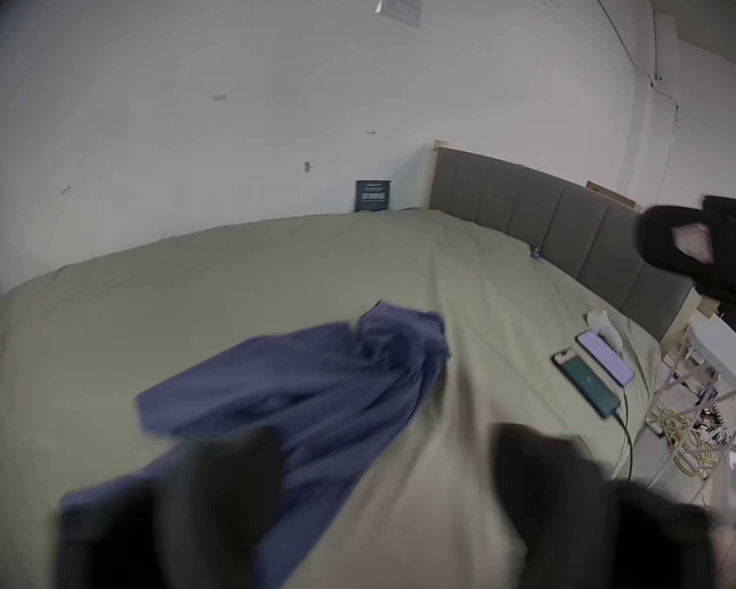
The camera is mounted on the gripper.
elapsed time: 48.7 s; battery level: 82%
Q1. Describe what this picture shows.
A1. A crumpled blue garment or cloth lies on a bed with a beige sheet and a grey headboard, with two phones near the right edge of the bed and blurry dark gripper parts in the foreground.

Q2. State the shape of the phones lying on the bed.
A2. The phones are rectangular with rounded corners.

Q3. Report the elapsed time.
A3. The elapsed time is 48.7 s.

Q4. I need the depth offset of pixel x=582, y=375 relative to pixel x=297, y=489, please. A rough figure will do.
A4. 14 centimetres.

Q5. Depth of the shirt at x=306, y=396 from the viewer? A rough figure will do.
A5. 30 centimetres.

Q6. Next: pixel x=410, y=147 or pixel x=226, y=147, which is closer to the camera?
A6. Pixel x=226, y=147.

